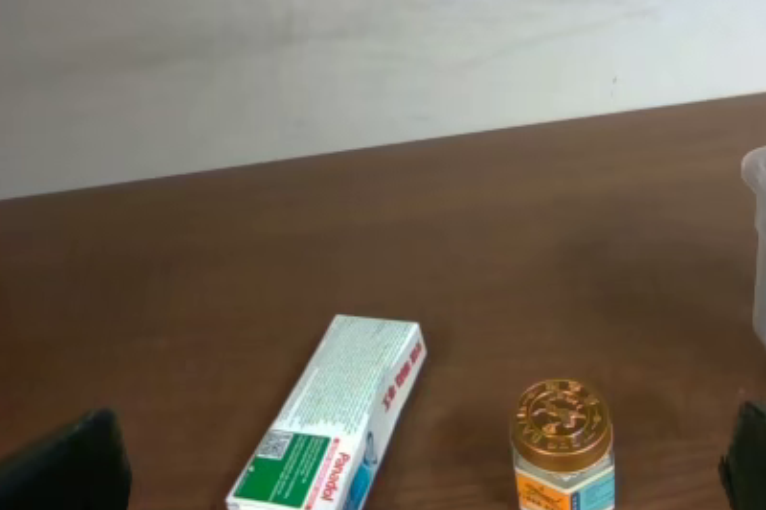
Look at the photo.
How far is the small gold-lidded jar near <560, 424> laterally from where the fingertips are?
1.9 in to the right
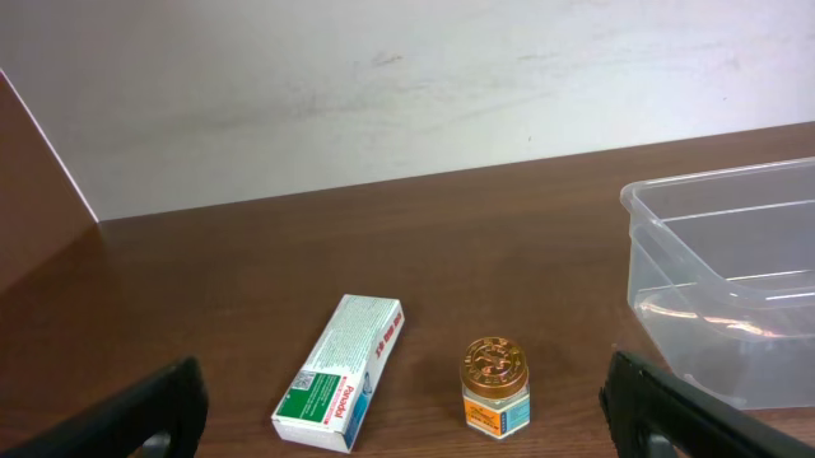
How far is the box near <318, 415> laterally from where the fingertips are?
2.2 in to the left
